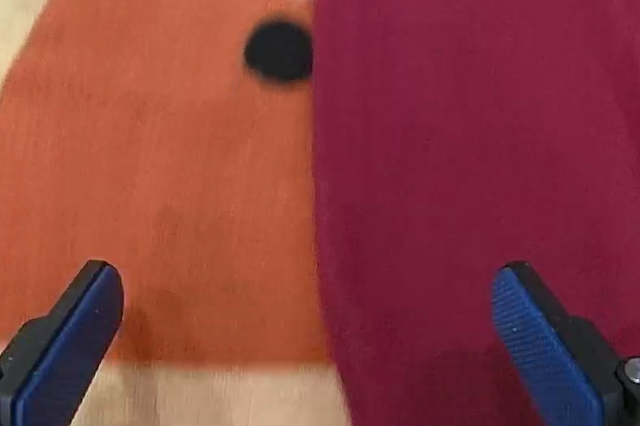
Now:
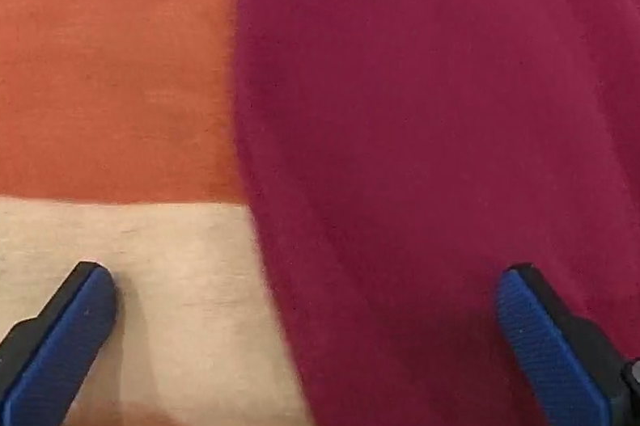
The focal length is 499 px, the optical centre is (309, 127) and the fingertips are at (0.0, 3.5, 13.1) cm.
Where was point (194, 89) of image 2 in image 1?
[274, 246]
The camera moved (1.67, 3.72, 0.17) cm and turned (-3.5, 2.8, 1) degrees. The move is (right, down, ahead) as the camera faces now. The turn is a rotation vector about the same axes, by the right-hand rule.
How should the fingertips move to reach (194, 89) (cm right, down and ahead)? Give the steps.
In image 1: (274, 246)
Lens distortion: small
With the camera's turn undone = (274, 246) rotated by (3.5, -2.8, -1) degrees = (252, 215)
Parallax in y = 215 - 89 = 126 px
Pixels from centre = 215 - 127 = 88 px
Depth = (focal length * move down - pixels from centre * move ahead) / parallax = (499 * 3.72 - 88 * 0.17) / 126 = (1856.28 - 14.96) / 126 = 1841.32 / 126 = 14.6 cm
Right of the camera = (x - centre x) * depth / focal length = (194 - 309) * 14.6 / 499 = -3.4 cm
Down from the camera = (y - centre y) * depth / focal length = (89 - 127) * 14.6 / 499 = -1.1 cm
From the fingertips = (right, down, depth) - fingertips = (-3.4, -1.1, 14.6) - (0.0, 3.5, 13.1) = (-3.4, -4.6, 1.5) cm
Would closing now pinch that exact spot? no
